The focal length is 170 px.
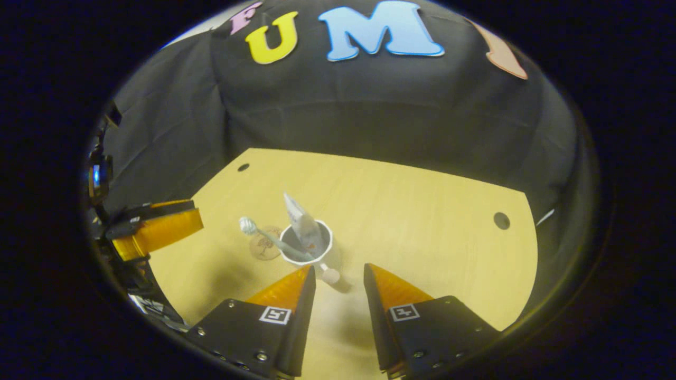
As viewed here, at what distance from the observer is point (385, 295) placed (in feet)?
0.308

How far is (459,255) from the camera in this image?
23.4cm

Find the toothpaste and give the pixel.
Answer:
[303,225]

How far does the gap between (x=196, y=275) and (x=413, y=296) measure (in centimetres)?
44.9

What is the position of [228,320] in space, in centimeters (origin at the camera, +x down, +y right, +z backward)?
(6.5, -5.3, -5.5)

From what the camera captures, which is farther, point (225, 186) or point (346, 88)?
point (225, 186)

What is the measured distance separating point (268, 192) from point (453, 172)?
558mm

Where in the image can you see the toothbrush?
(264,235)

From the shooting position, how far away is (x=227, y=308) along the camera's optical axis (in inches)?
2.58

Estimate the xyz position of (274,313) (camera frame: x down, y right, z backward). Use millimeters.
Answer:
(63, -30, -69)

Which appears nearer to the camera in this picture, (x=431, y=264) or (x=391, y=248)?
(x=431, y=264)

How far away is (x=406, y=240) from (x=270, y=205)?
0.323 meters

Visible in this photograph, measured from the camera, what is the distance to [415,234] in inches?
11.42

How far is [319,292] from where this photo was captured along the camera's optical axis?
24.5 cm

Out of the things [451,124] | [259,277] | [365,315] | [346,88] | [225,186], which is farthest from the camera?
[225,186]

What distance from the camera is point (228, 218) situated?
0.407m

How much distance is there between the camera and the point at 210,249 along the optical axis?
0.338 m

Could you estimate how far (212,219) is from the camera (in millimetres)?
412

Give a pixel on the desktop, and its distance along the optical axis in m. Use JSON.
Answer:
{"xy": [422, 211], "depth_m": 0.325}

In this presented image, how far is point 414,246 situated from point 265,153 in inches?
26.11
